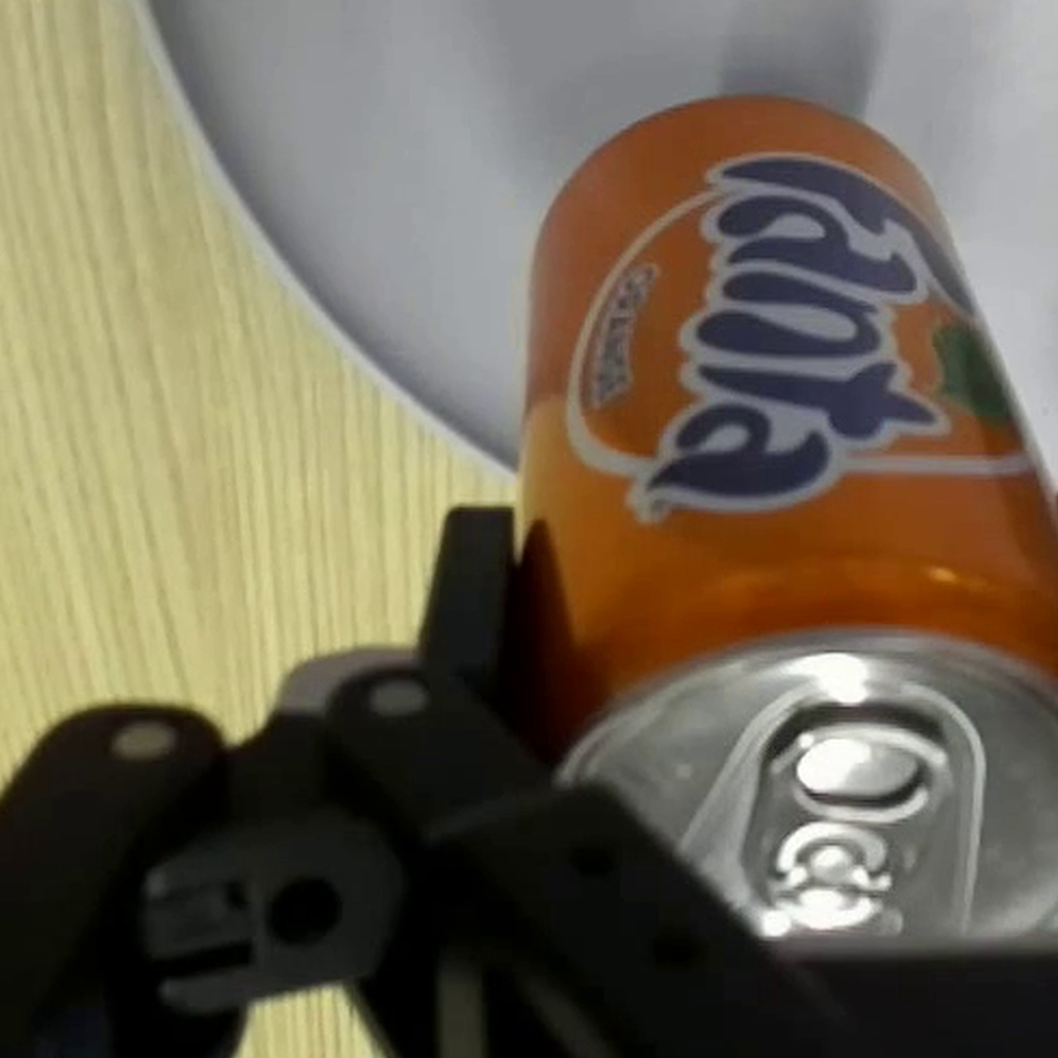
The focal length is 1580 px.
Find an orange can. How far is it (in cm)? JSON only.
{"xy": [803, 599], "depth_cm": 13.0}
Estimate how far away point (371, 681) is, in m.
0.123
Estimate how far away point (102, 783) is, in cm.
10.9
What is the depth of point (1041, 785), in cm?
13.5
